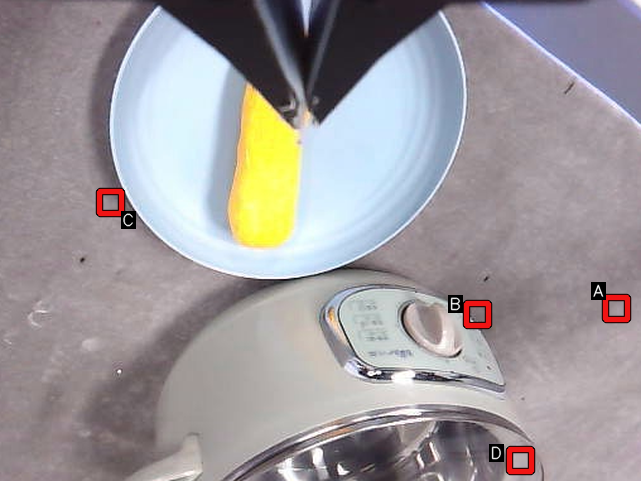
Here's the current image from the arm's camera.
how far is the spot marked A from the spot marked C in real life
44 cm
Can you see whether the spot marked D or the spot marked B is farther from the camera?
the spot marked B
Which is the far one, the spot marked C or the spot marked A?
the spot marked A
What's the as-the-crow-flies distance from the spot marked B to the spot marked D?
14 cm
